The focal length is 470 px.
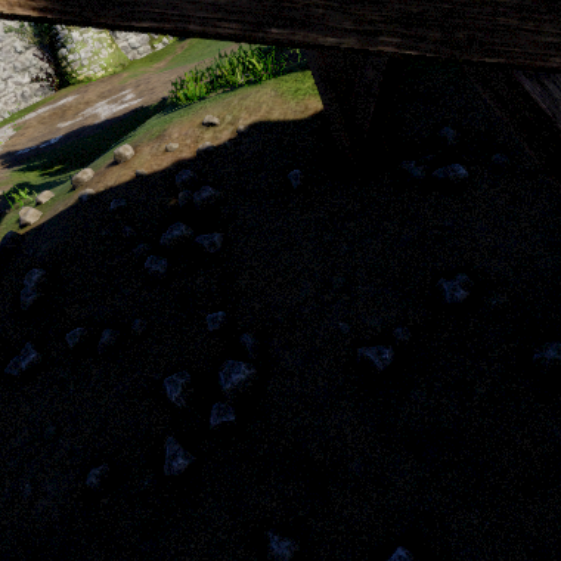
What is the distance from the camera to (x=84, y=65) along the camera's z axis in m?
22.1

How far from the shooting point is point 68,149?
1322cm

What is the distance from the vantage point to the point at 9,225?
6.95 metres

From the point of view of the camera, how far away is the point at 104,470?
3606 millimetres

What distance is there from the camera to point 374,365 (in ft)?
11.6

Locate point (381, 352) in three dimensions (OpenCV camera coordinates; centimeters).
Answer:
(69, 47, 354)

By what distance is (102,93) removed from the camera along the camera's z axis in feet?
61.7

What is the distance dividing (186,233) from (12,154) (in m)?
13.3

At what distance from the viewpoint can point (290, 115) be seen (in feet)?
18.4

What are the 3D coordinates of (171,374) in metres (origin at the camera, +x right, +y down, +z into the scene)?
(-0.93, 0.76, 4.02)

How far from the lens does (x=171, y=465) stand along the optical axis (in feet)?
11.2

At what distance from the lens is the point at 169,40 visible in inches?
939

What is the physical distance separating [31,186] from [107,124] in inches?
193

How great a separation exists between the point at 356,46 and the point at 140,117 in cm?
1398

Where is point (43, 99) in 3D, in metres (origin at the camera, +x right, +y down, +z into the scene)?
(-12.03, -9.17, 21.72)
